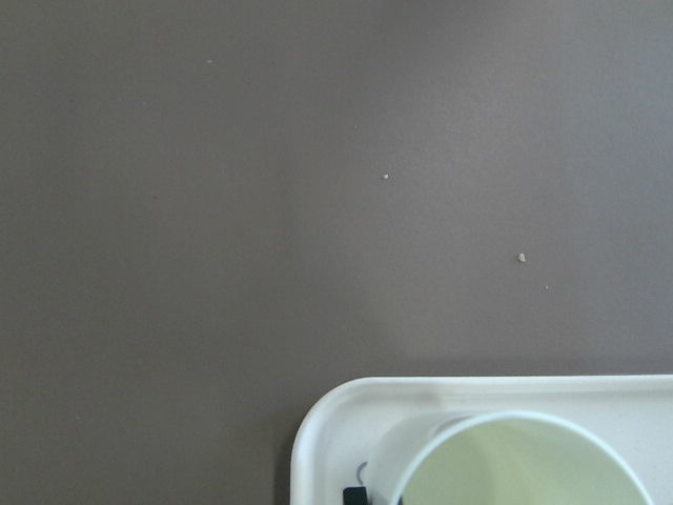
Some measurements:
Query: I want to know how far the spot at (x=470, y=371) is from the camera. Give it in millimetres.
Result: 232 mm.
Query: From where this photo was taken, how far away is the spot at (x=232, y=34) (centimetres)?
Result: 25.4 cm.
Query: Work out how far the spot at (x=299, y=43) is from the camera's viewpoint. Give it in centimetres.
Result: 25.8 cm.
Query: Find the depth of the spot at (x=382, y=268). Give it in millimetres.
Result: 237 mm.
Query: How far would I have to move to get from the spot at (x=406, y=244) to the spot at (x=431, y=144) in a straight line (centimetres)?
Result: 5.7 cm.
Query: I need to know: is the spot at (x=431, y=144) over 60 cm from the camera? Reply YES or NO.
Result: NO.
